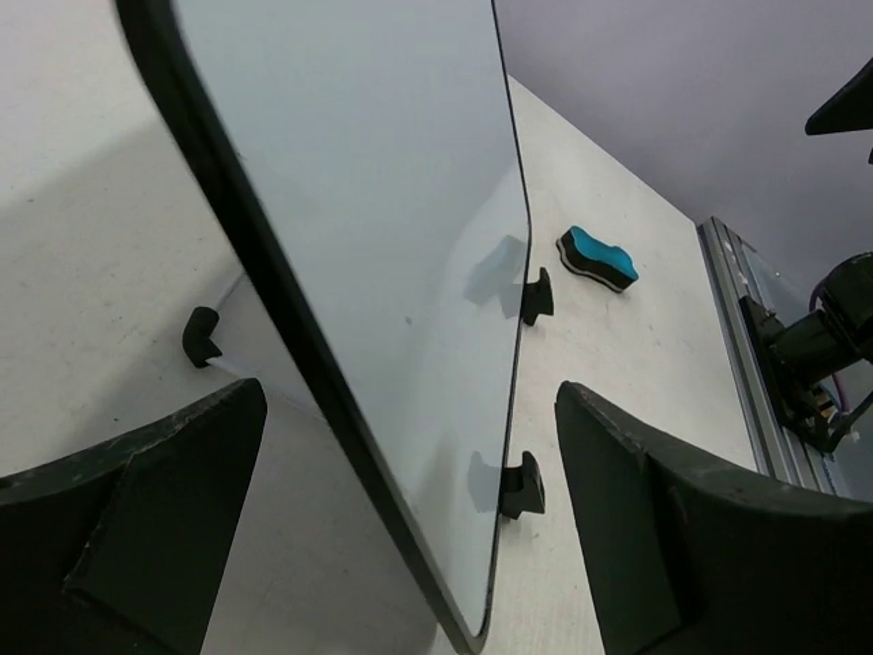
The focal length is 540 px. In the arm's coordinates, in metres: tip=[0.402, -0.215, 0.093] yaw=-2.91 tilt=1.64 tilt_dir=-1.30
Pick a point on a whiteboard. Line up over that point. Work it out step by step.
Whiteboard: at (364, 115)
Where the gripper would land: (406, 392)
Gap right in the image ≈ -0.040 m
Gap up in the image ≈ 0.041 m
Image right, in the arm's axes = (cos(yaw), sin(yaw)) = (cos(-2.91), sin(-2.91)) = (-0.973, -0.230)
Image up, in the arm's axes = (-sin(yaw), cos(yaw)) = (0.230, -0.973)
Move = gap right * image right + gap up * image up = -0.040 * (-0.973, -0.230) + 0.041 * (0.230, -0.973) = (0.048, -0.031) m
New position = tip + move = (0.402, -0.215) + (0.048, -0.031) = (0.450, -0.246) m
Distance to move = sqrt(0.048^2 + (-0.031)^2) = 0.057 m
Lined up to begin with (within 0.02 m)? 0.057 >= 0.02, so no
